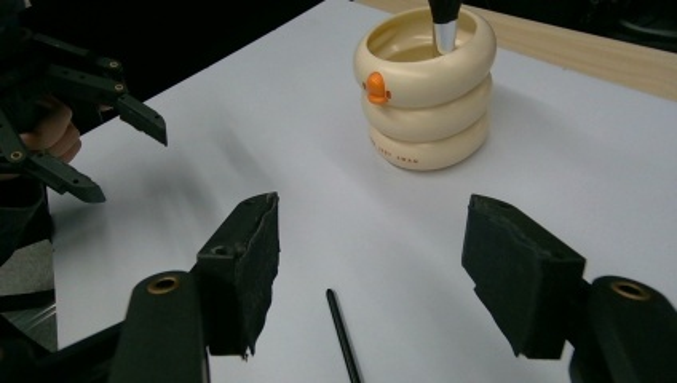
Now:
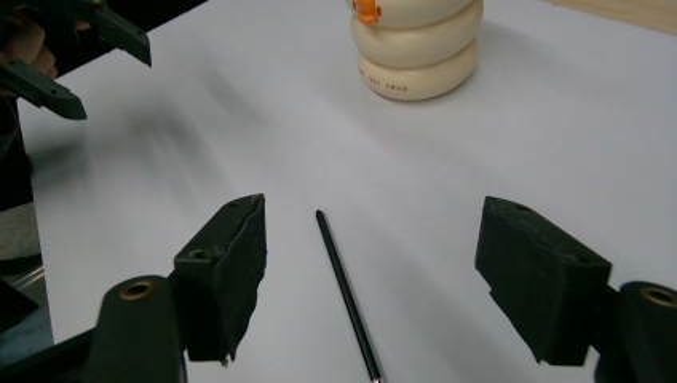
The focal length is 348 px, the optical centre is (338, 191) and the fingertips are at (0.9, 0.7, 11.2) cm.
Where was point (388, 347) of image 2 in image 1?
out of view
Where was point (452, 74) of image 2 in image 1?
[463, 146]
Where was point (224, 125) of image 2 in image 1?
[237, 186]
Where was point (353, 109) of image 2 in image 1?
[365, 177]
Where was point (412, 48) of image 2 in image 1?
[423, 125]
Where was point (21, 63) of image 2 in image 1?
[48, 155]
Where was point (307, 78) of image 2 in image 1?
[319, 143]
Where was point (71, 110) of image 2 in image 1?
[91, 196]
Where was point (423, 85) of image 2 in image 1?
[435, 157]
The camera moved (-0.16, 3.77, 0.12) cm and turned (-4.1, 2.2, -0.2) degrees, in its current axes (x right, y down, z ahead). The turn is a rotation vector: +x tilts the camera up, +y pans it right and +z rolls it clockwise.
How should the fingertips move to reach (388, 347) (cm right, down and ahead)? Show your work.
In image 1: out of view, so can't triangulate
Estimated depth ≈ 18.8 cm
Right of the camera = (x - centre x) · depth / focal length = (388 - 338) · 18.8 / 348 = 2.7 cm
Down from the camera = (y - centre y) · depth / focal length = (347 - 191) · 18.8 / 348 = 8.4 cm
Offset = (right, down, depth) - fingertips = (2.7, 8.4, 18.8) - (0.9, 0.7, 11.2) = (1.8, 7.7, 7.6) cm
Would closing now pinch that exact spot? no
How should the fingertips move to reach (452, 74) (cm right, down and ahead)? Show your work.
In image 1: (463, 146)
Lens distortion: small
Without the rotation = (463, 146) rotated by (4.1, -2.2, 0.2) degrees = (450, 122)
Disparity in y = 122 - 74 = 48 px
Pixels from centre = 122 - 191 = -69 px
Depth = (focal length · move down - pixels from centre · move ahead) / disparity = (348 · 3.77 - (-69) · 0.12) / 48 = (1311.96 - (-8.28)) / 48 = 1320.24 / 48 = 27.5 cm
Right of the camera = (x - centre x) · depth / focal length = (452 - 338) · 27.5 / 348 = 9.0 cm
Down from the camera = (y - centre y) · depth / focal length = (74 - 191) · 27.5 / 348 = -9.2 cm
Offset = (right, down, depth) - fingertips = (9.0, -9.2, 27.5) - (0.9, 0.7, 11.2) = (8.1, -9.9, 16.3) cm
Would closing now pinch that exact spot? no
